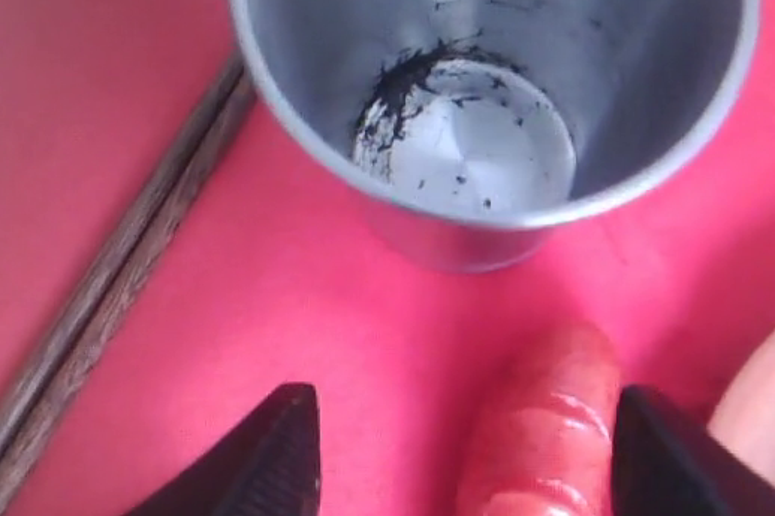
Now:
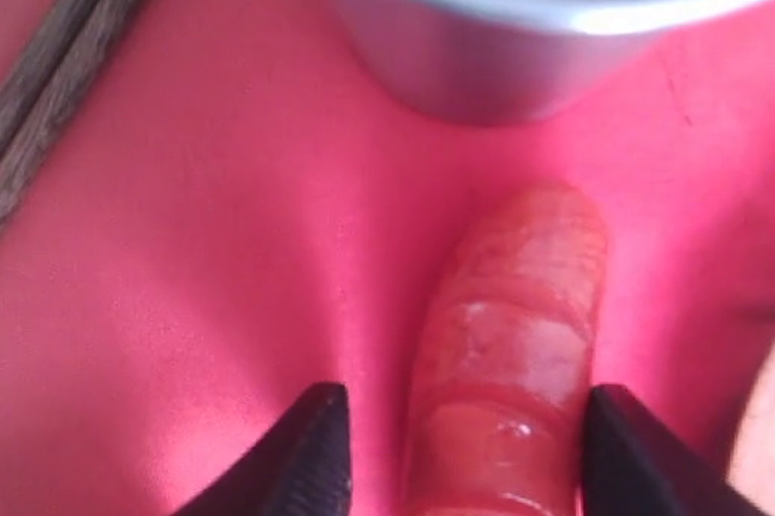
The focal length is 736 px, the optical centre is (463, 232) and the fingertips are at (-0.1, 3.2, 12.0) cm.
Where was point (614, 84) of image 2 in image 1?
[566, 236]
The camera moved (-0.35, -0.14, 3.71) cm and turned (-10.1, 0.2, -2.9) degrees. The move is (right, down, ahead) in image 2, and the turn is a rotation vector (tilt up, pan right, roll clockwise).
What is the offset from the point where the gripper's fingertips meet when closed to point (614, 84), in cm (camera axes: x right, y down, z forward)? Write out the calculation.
Same point in image 1: (566, 236)
Lens distortion: small
Corrected for the turn = (566, 236) rotated by (10.1, -0.2, 2.9) degrees = (568, 110)
Disparity in x = 568 - 614 = -46 px
Pixels from centre = 568 - 463 = 105 px
Depth = (focal length * move right - pixels from centre * move ahead) / disparity = (736 * (-0.35) - 105 * 3.71) / (-46) = (-257.6 - 389.55) / (-46) = -647.15 / (-46) = 14.1 cm
Right of the camera = (x - centre x) * depth / focal length = (614 - 463) * 14.1 / 736 = 2.9 cm
Down from the camera = (y - centre y) * depth / focal length = (84 - 232) * 14.1 / 736 = -2.8 cm
From the fingertips = (right, down, depth) - fingertips = (2.9, -2.8, 14.1) - (-0.1, 3.2, 12.0) = (3.0, -6.0, 2.1) cm
Would the fingertips close on that exact spot? no
